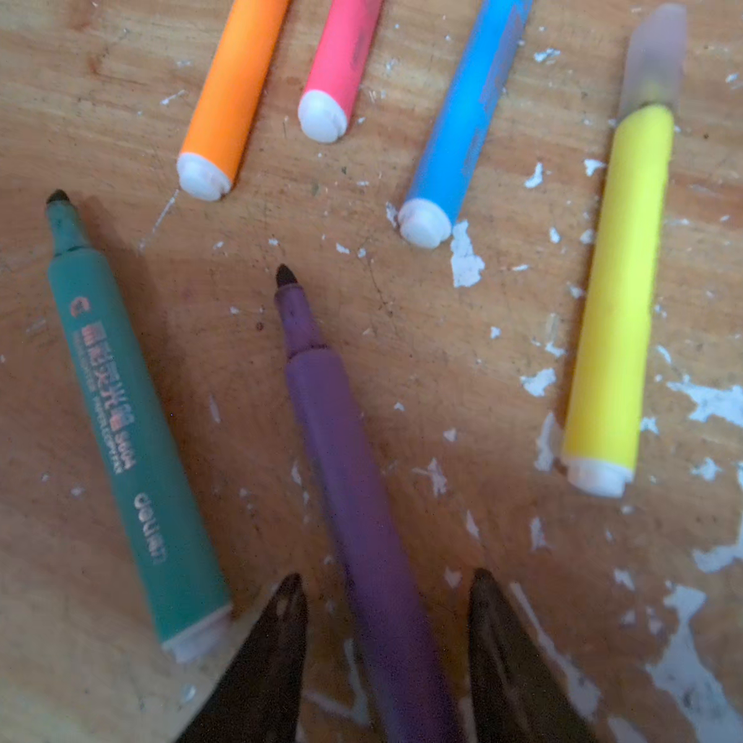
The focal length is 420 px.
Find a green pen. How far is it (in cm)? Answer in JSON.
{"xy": [189, 597], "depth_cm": 8.9}
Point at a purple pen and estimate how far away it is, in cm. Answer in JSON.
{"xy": [395, 638], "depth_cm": 8.7}
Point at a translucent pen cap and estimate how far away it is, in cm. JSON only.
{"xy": [659, 37], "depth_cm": 12.4}
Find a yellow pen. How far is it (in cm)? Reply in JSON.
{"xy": [601, 434], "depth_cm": 9.6}
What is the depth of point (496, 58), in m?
0.123
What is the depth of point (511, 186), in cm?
12.7
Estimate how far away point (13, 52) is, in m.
0.148
